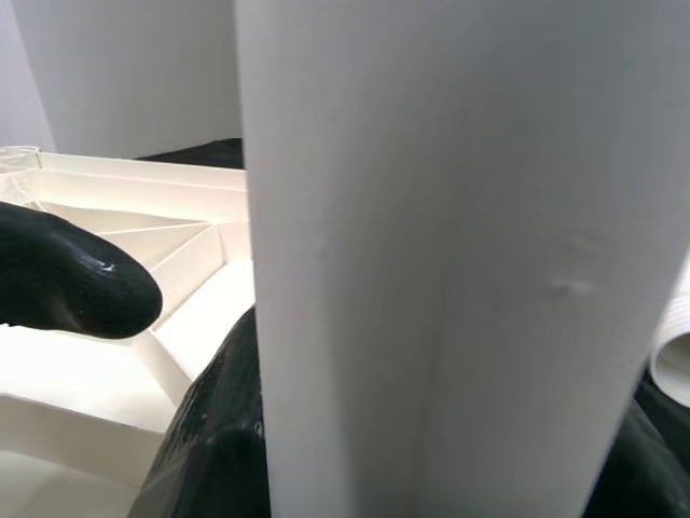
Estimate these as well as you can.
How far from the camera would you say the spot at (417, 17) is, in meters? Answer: ~0.042 m.
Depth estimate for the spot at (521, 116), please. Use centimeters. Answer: ~4.4 cm.
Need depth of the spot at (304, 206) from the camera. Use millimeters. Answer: ~53 mm.
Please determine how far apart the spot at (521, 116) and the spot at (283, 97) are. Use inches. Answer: ~1.0 in.
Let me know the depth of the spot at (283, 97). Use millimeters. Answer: ~50 mm.
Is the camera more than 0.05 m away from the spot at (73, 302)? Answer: Yes.
